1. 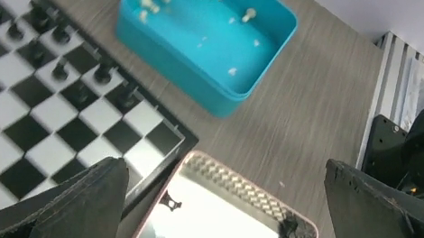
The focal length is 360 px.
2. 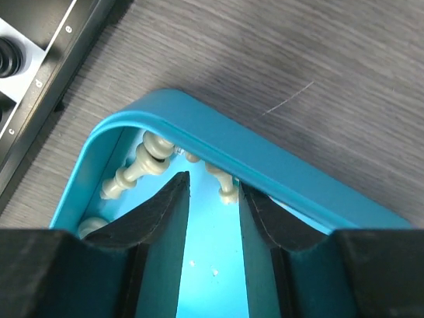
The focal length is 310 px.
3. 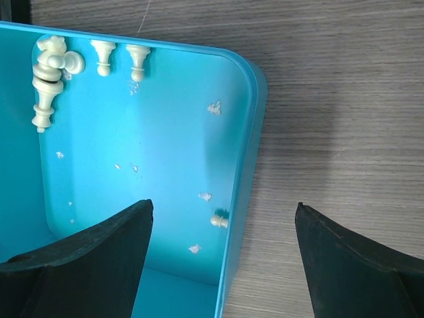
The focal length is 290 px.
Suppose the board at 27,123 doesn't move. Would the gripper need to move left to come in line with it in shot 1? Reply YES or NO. YES
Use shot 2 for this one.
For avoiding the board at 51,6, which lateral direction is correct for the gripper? Right
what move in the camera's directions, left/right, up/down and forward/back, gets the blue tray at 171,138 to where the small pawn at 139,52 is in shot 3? Left by 17 millimeters, up by 54 millimeters and back by 25 millimeters
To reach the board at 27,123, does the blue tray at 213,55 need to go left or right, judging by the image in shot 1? Left
